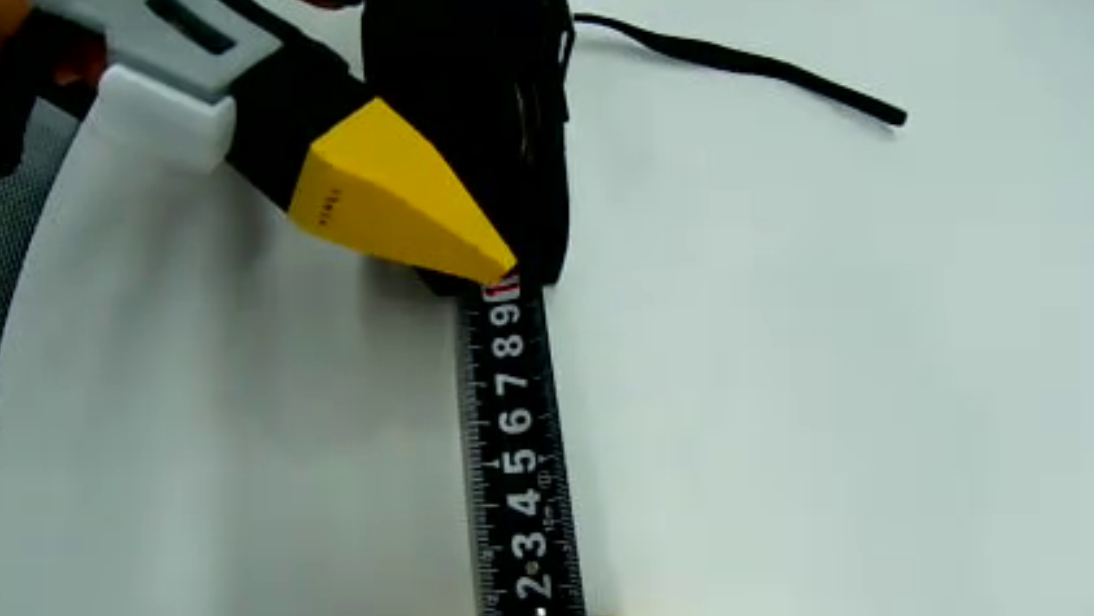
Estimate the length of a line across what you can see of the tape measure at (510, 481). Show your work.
Real size ≈ 2.2 cm
Edge pixels: (468, 484), (564, 478)
Size in the image = √((564 − 468)² + (484 − 478)²) = 96 px
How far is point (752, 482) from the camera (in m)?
0.132
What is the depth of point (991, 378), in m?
0.136
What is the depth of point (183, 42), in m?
0.077
